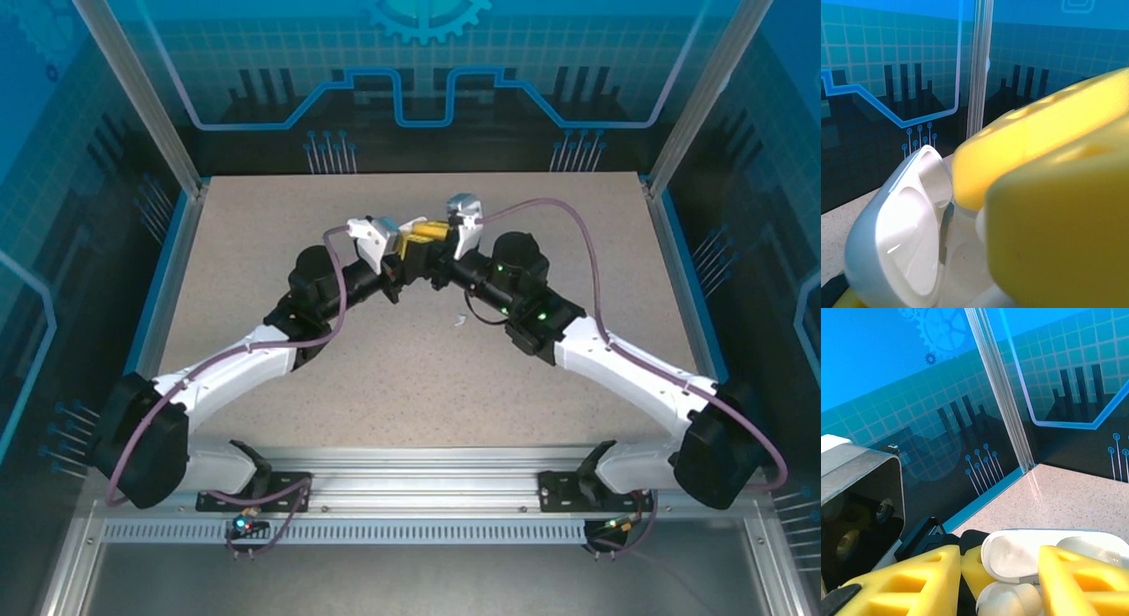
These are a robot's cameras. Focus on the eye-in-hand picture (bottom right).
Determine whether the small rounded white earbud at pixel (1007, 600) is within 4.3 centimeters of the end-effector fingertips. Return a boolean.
true

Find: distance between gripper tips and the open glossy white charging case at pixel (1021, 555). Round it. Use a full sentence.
The gap between the jaw tips and the open glossy white charging case at pixel (1021, 555) is about 2 centimeters.

